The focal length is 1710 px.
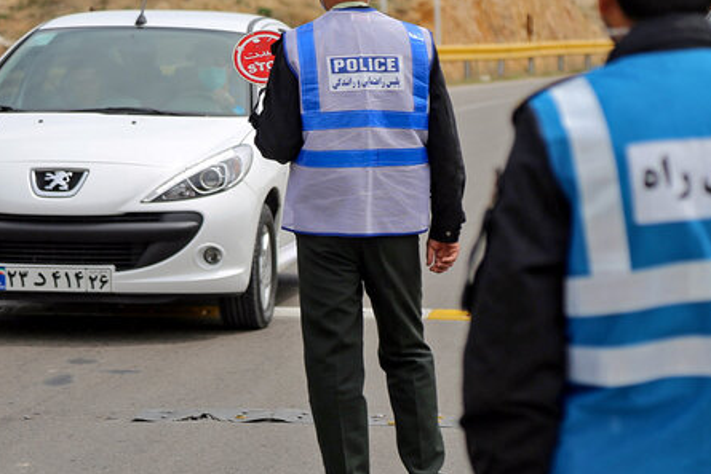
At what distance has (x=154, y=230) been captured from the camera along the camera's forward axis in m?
8.54

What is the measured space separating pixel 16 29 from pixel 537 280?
139 feet

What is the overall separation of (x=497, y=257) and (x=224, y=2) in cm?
4532

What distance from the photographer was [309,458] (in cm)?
649

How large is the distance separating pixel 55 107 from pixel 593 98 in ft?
24.4

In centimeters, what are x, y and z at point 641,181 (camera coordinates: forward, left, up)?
(243, -41, 8)

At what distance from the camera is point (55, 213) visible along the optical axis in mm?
8500

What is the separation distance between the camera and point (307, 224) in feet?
18.2

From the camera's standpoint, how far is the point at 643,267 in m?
2.45

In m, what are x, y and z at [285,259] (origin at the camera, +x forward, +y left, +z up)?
(9.90, 0.41, -0.13)

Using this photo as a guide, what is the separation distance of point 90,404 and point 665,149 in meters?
5.26

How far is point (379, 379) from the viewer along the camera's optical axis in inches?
317

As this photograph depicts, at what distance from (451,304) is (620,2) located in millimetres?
7596

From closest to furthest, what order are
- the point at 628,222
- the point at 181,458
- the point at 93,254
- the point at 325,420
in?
the point at 628,222
the point at 325,420
the point at 181,458
the point at 93,254

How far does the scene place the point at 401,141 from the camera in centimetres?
558

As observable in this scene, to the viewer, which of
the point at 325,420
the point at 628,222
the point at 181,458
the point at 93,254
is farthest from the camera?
the point at 93,254

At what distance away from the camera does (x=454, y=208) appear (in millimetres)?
5631

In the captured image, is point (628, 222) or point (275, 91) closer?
point (628, 222)

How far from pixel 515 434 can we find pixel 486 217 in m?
0.34

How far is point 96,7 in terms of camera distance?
45.6 metres

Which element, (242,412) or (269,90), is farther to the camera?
(242,412)

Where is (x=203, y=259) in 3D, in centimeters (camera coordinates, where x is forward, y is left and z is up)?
(863, 77, -11)
